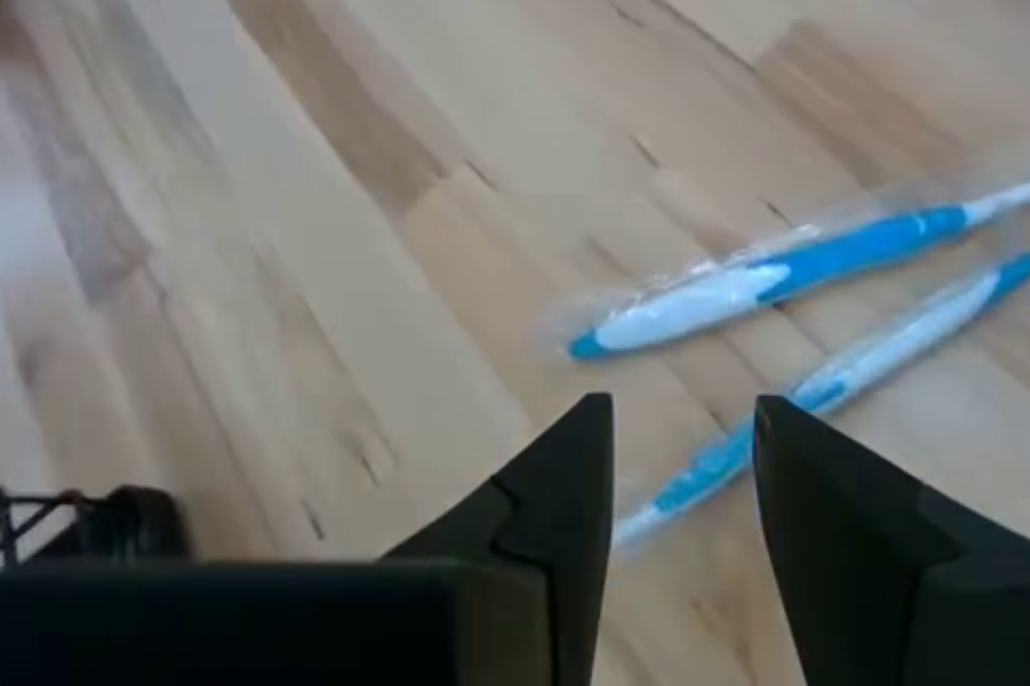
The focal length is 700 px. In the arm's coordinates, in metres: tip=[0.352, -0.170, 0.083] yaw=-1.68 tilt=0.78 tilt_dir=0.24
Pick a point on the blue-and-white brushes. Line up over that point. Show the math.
Blue-and-white brushes: at (872, 257)
Where the gripper would land: (765, 484)
Gap right in the image ≈ 0.035 m
Gap up in the image ≈ 0.061 m
Image right, in the arm's axes = (cos(yaw), sin(yaw)) = (cos(-1.68), sin(-1.68)) = (-0.109, -0.994)
Image up, in the arm's axes = (-sin(yaw), cos(yaw)) = (0.994, -0.109)
Move = gap right × image right + gap up × image up = 0.035 × (-0.109, -0.994) + 0.061 × (0.994, -0.109) = (0.057, -0.041) m
Goal = tip + move = (0.352, -0.170) + (0.057, -0.041) = (0.409, -0.211) m
Length of the move = √(0.057² + (-0.041)²) = 0.070 m
Lined up before moving (within 0.02 m)? 0.070 ≥ 0.02, so no
